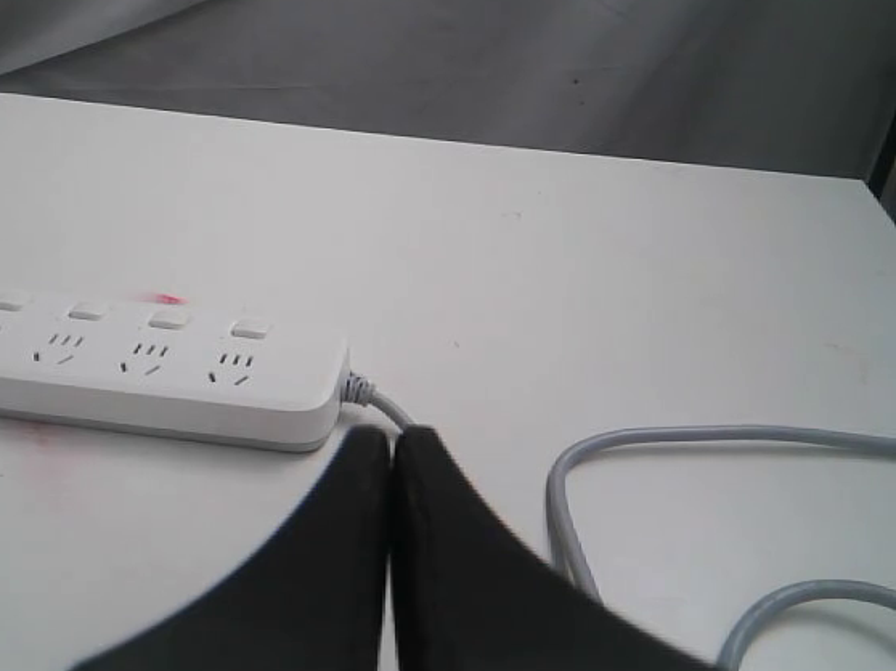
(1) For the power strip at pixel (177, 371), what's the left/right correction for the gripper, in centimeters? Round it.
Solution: Around 10 centimeters to the left.
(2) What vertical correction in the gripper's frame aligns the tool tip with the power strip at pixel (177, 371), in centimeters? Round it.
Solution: You'd move 9 centimeters down.
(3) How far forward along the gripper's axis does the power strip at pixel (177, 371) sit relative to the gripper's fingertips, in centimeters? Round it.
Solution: 24 centimeters from the fingertips.
